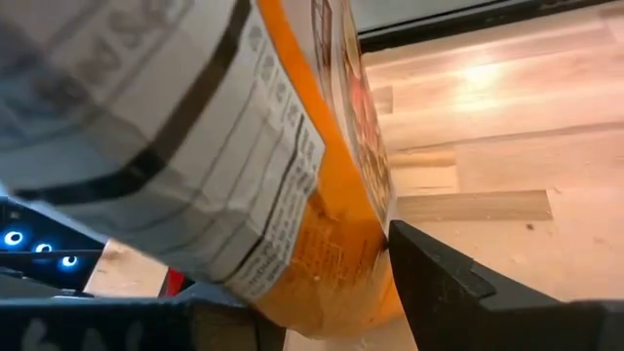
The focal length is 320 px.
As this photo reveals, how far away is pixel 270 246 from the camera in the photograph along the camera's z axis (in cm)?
6.2

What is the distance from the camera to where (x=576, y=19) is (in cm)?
28.7

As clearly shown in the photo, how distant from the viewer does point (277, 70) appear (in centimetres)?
5.7

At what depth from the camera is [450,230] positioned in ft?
0.734

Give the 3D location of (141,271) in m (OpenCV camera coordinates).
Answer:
(-0.164, 0.088, 0.298)

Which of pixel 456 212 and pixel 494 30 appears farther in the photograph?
pixel 494 30

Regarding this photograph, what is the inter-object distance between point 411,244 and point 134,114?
72 millimetres

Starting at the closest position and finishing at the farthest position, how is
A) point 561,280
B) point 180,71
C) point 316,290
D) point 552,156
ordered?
point 180,71 < point 316,290 < point 561,280 < point 552,156

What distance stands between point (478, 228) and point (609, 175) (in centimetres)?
9.0

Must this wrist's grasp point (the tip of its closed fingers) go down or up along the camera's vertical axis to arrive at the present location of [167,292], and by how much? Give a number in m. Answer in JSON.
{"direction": "down", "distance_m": 0.081}

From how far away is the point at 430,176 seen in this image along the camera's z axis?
0.823ft

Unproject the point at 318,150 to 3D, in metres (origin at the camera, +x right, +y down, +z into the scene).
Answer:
(0.001, -0.006, 0.072)

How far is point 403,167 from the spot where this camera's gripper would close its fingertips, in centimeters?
17.0

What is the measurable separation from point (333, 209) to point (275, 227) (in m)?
0.022

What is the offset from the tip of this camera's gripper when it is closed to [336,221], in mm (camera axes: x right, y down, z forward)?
(-4, -8, -27)

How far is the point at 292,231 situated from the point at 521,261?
19.3 cm

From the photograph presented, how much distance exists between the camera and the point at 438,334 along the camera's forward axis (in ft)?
0.235

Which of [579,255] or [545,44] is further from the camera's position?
[545,44]

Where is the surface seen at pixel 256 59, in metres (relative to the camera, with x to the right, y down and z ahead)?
(-0.009, -0.019, 0.051)

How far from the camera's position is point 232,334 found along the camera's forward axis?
4.5 cm

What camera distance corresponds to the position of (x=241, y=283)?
0.202 feet

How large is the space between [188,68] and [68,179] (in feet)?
0.069

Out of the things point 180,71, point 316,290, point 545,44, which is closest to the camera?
point 180,71

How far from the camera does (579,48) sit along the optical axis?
270 mm

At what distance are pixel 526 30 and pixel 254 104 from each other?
353 millimetres

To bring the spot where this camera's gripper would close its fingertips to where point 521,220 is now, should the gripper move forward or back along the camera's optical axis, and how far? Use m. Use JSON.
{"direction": "forward", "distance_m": 0.101}
